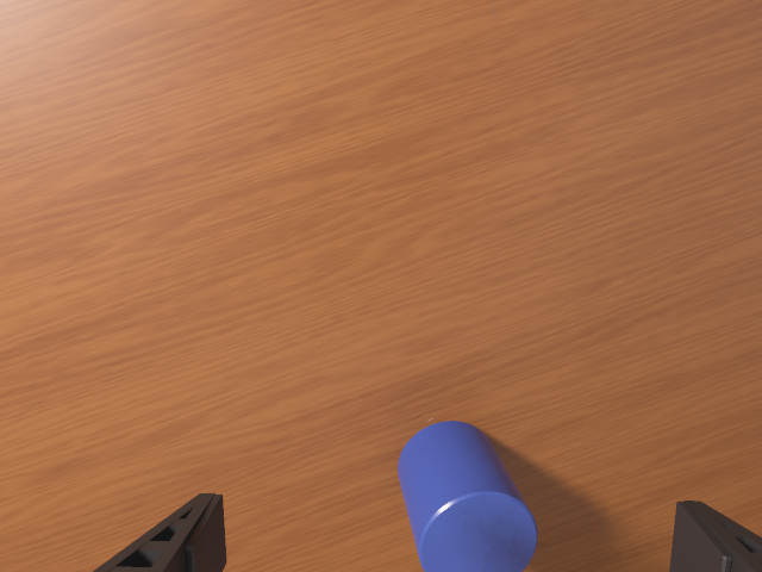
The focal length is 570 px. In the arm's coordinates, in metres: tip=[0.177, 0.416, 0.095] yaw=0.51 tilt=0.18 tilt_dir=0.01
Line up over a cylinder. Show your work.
Cylinder: pixel (463, 503)
Spot straight below the gripper: (376, 325)
Error right in the picture: about 0.026 m
Error up in the picture: about -0.051 m
Picture right, in the arm's axes = (cos(yaw), sin(yaw)) = (cos(0.51), sin(0.51)) = (0.873, 0.488)
Picture up, in the arm's axes = (-sin(yaw), cos(yaw)) = (-0.488, 0.873)
Move = error right * picture right + error up * picture up = 0.026 * (0.873, 0.488) + (-0.051) * (-0.488, 0.873) = (0.048, -0.032) m
New position = tip + move = (0.177, 0.416) + (0.048, -0.032) = (0.225, 0.384) m
Length of the move = sqrt(0.048^2 + (-0.032)^2) = 0.058 m
Lined up to begin with (within 0.02 m)? 0.058 >= 0.02, so no
